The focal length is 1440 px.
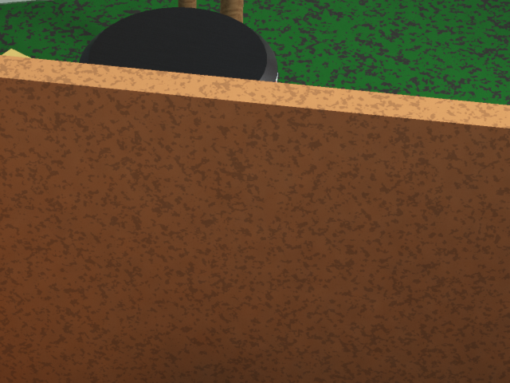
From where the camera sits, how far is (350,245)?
1.457 ft

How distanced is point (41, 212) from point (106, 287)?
0.118ft

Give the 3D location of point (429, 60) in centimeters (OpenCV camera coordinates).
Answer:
(28.3, -21.3, 233.3)

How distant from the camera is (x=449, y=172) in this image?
1.378 feet

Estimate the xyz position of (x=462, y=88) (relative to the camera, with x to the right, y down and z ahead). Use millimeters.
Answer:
(329, -164, 2278)

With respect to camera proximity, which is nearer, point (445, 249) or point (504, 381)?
point (445, 249)

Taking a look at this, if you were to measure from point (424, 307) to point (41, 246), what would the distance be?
0.124 metres

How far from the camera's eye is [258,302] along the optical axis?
46.6cm

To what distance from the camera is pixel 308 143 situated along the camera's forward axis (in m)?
0.420

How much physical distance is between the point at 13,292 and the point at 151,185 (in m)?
0.072

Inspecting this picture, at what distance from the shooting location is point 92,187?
44.3 centimetres

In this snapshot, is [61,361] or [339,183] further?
[61,361]

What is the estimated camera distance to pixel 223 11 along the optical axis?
173.5cm

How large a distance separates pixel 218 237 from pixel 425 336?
76 mm

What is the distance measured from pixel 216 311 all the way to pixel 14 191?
77mm

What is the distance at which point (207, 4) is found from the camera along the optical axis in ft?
8.009

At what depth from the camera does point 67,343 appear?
1.614 feet

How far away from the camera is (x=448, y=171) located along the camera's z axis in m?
0.420

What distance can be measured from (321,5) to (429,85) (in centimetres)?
27.6

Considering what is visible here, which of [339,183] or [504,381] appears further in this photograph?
[504,381]

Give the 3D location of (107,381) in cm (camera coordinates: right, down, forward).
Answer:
(-5.1, 6.6, 50.2)
